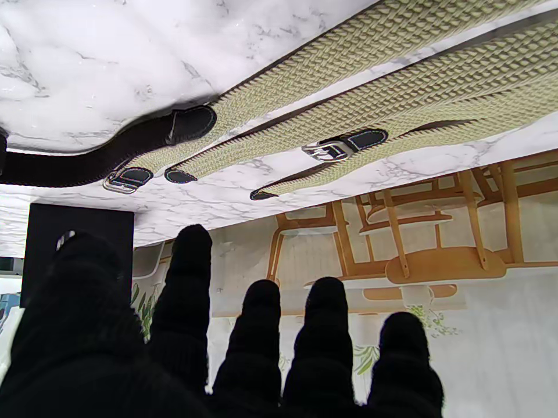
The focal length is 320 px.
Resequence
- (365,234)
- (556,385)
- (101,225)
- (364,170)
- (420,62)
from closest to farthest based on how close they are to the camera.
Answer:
1. (420,62)
2. (364,170)
3. (101,225)
4. (556,385)
5. (365,234)

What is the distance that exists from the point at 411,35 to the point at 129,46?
160 millimetres

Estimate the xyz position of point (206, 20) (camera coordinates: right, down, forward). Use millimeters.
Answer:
(-39, -101, 171)

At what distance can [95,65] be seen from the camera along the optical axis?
189mm

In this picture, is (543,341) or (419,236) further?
(419,236)

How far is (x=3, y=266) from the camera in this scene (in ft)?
4.530

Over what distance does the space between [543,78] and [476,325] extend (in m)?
0.433

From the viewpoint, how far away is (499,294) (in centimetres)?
54.7

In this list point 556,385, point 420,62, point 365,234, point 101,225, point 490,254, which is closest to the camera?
point 420,62

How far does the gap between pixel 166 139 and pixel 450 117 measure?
233 mm

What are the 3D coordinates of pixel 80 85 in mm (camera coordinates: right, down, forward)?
(-135, -84, 204)

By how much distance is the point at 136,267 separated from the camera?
0.943 metres

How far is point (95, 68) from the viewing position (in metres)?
0.191

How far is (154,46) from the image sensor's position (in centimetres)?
18.2

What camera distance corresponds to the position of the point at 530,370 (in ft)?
1.632

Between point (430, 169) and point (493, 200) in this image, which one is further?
point (493, 200)

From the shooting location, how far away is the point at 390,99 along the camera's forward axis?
0.248 m

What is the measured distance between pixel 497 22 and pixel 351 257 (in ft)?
1.607

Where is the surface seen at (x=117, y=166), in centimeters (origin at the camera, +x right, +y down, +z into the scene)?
(-15.8, -4.1, 29.5)

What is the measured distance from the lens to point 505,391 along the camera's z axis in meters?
0.496

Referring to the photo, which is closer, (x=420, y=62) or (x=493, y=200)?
(x=420, y=62)

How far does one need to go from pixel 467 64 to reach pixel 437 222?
17.46 inches

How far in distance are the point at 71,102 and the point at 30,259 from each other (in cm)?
28.7
